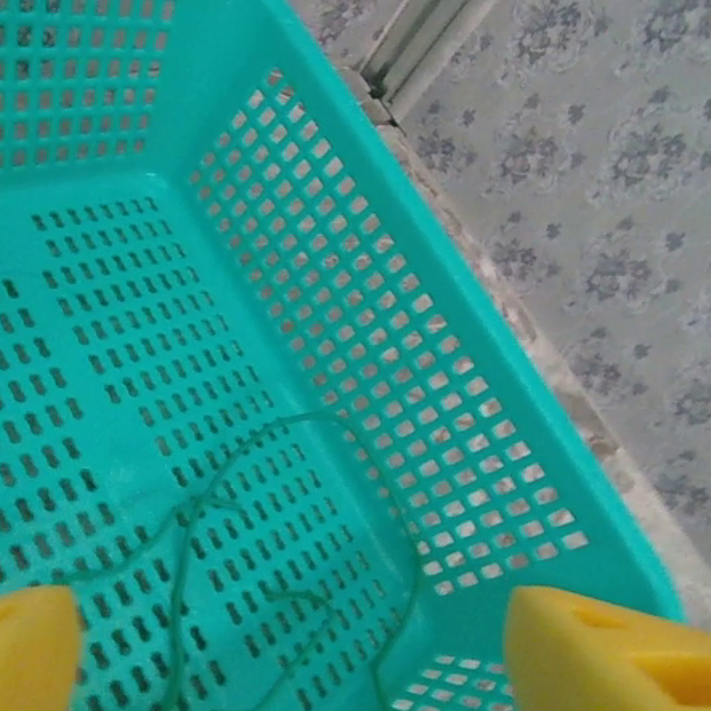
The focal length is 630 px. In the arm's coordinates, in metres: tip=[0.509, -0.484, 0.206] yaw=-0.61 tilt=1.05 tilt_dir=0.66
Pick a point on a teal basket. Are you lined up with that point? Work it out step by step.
Teal basket: pixel (79, 241)
Going straight down, the gripper lands at: (75, 698)
Gap right in the image ≈ -0.033 m
Gap up in the image ≈ 0.193 m
Image right, in the arm's axes = (cos(yaw), sin(yaw)) = (cos(-0.61), sin(-0.61)) = (0.820, -0.573)
Image up, in the arm's axes = (-sin(yaw), cos(yaw)) = (0.573, 0.820)
Move = gap right × image right + gap up × image up = -0.033 × (0.820, -0.573) + 0.193 × (0.573, 0.820) = (0.084, 0.177) m
Goal = tip + move = (0.509, -0.484) + (0.084, 0.177) = (0.593, -0.307) m
Distance to move = √(0.084² + 0.177²) = 0.196 m
Lined up (within 0.02 m)? 0.196 ≥ 0.02, so no
